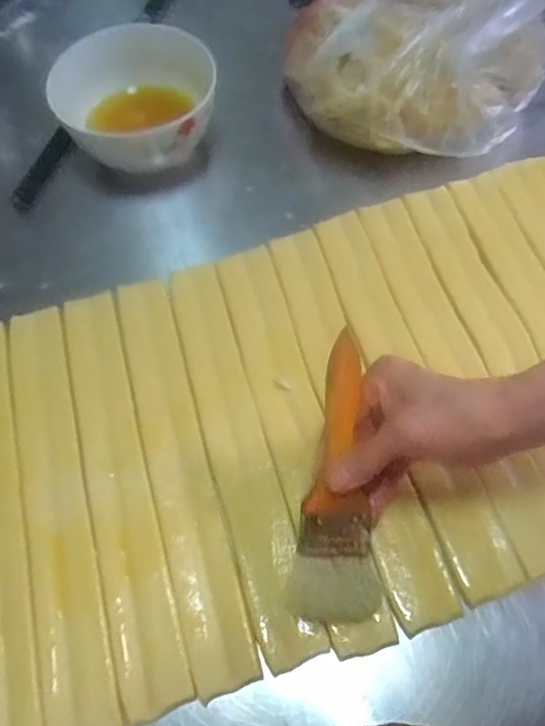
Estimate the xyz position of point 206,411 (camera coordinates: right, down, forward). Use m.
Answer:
(-0.050, 0.037, 0.479)

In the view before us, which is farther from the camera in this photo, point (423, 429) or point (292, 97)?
point (292, 97)

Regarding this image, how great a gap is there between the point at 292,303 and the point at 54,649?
1.004 ft

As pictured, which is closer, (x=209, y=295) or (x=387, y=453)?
(x=387, y=453)

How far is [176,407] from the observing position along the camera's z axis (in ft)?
1.579

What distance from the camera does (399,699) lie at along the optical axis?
0.382 meters

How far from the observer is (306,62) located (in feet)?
1.982

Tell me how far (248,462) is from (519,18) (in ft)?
1.465

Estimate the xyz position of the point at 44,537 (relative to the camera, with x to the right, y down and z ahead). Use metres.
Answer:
(-0.159, 0.122, 0.437)

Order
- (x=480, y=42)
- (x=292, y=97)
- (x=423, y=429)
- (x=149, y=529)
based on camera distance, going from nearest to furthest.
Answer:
(x=423, y=429) → (x=149, y=529) → (x=480, y=42) → (x=292, y=97)

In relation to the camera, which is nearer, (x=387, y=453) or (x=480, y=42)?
(x=387, y=453)

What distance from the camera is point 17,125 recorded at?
0.714m

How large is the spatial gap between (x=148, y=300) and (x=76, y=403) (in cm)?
10.9

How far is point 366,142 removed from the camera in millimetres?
582

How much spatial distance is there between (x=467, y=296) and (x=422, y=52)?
206 millimetres

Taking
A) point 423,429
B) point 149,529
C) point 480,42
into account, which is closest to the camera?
point 423,429

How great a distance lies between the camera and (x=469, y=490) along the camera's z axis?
437mm

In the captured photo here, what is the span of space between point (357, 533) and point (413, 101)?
0.376 metres

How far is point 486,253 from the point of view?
0.547 meters

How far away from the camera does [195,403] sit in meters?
0.484

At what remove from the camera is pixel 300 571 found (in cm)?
39.0

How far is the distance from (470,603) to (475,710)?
6.1 centimetres

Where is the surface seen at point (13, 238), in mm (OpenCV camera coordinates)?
(-242, -116, 585)
